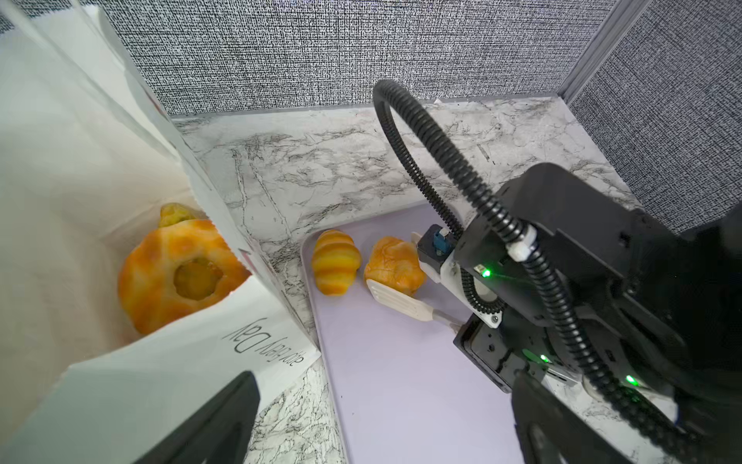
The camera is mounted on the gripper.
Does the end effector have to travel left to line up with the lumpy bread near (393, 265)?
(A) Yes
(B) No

B

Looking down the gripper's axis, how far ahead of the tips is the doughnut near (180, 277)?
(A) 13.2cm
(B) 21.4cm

A

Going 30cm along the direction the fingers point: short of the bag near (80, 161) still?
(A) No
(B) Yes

A

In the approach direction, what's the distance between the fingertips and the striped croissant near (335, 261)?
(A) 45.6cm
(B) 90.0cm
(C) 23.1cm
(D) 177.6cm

C

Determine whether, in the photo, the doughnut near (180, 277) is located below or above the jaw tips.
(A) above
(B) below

A

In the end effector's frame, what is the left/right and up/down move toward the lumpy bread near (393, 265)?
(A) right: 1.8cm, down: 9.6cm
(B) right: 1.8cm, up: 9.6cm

A

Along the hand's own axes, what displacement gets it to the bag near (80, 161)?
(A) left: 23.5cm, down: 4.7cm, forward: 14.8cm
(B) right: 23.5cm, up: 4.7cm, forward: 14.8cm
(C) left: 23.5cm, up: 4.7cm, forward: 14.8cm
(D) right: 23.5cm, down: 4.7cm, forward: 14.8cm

C

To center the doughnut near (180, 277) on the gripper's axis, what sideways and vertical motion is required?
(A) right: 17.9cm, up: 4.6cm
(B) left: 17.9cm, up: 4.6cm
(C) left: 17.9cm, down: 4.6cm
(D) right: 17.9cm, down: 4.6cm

C

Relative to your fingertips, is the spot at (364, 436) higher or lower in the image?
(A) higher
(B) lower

B

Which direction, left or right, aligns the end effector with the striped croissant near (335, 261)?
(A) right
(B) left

B

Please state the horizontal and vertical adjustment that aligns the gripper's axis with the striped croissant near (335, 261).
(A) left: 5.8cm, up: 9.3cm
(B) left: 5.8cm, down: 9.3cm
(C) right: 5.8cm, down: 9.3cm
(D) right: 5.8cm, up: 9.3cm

B

